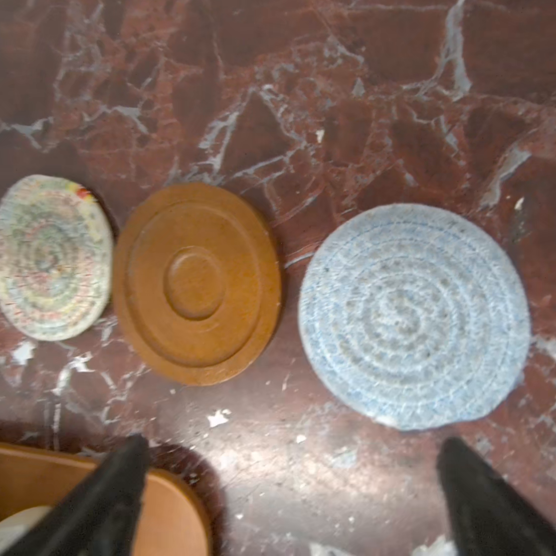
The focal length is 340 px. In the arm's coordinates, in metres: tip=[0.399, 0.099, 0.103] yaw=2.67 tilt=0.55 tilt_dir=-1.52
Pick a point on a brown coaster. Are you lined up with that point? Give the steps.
Brown coaster: pixel (196, 282)
Going straight down, the gripper lands at: (332, 360)
Error right in the picture ~ -0.080 m
Error up in the picture ~ 0.038 m
Picture right, in the arm's axes = (cos(yaw), sin(yaw)) = (cos(2.67), sin(2.67)) = (-0.891, 0.454)
Picture up, in the arm's axes = (-sin(yaw), cos(yaw)) = (-0.454, -0.891)
Move = error right * picture right + error up * picture up = -0.080 * (-0.891, 0.454) + 0.038 * (-0.454, -0.891) = (0.054, -0.070) m
New position = tip + move = (0.399, 0.099) + (0.054, -0.070) = (0.453, 0.029) m
Length of the move = sqrt(0.054**2 + (-0.070)**2) = 0.088 m
Lined up (within 0.02 m)? 0.088 >= 0.02, so no
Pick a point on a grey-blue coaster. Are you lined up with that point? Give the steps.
Grey-blue coaster: pixel (415, 313)
Going straight down, the gripper lands at: (332, 360)
Error right in the picture ~ 0.041 m
Error up in the picture ~ 0.024 m
Picture right, in the arm's axes = (cos(yaw), sin(yaw)) = (cos(2.67), sin(2.67)) = (-0.891, 0.454)
Picture up, in the arm's axes = (-sin(yaw), cos(yaw)) = (-0.454, -0.891)
Move = error right * picture right + error up * picture up = 0.041 * (-0.891, 0.454) + 0.024 * (-0.454, -0.891) = (-0.047, -0.003) m
New position = tip + move = (0.399, 0.099) + (-0.047, -0.003) = (0.352, 0.096) m
Length of the move = sqrt((-0.047)**2 + (-0.003)**2) = 0.047 m
Lined up (within 0.02 m)? 0.047 >= 0.02, so no
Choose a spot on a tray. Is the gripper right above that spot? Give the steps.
Tray: pixel (13, 477)
Going straight down, the gripper lands at: (332, 360)
Error right in the picture ~ -0.235 m
Error up in the picture ~ -0.098 m
Picture right, in the arm's axes = (cos(yaw), sin(yaw)) = (cos(2.67), sin(2.67)) = (-0.891, 0.454)
Picture up, in the arm's axes = (-sin(yaw), cos(yaw)) = (-0.454, -0.891)
Move = error right * picture right + error up * picture up = -0.235 * (-0.891, 0.454) + (-0.098) * (-0.454, -0.891) = (0.254, -0.019) m
New position = tip + move = (0.399, 0.099) + (0.254, -0.019) = (0.653, 0.080) m
Length of the move = sqrt(0.254**2 + (-0.019)**2) = 0.255 m
Lined up (within 0.02 m)? 0.255 >= 0.02, so no
